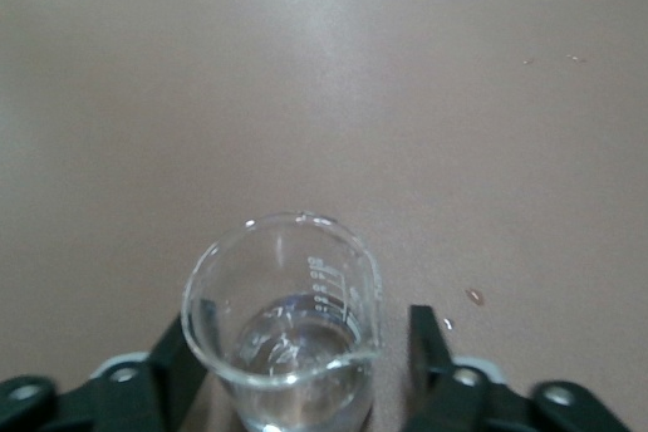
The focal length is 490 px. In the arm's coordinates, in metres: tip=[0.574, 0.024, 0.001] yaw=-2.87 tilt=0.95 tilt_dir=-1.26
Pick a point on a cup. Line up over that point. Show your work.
Cup: pixel (281, 300)
Where the gripper would land: (312, 325)
Error right in the image ≈ -0.007 m
Error up in the image ≈ -0.002 m
Image right, in the arm's axes = (cos(yaw), sin(yaw)) = (cos(-2.87), sin(-2.87)) = (-0.963, -0.268)
Image up, in the arm's axes = (-sin(yaw), cos(yaw)) = (0.268, -0.963)
Move = error right × image right + error up × image up = -0.007 × (-0.963, -0.268) + (-0.002) × (0.268, -0.963) = (0.006, 0.004) m
Target = tip + move = (0.574, 0.024) + (0.006, 0.004) = (0.580, 0.028) m
Distance to move = √(0.006² + 0.004²) = 0.007 m
Lined up already (within 0.02 m)? 0.007 < 0.02, so yes
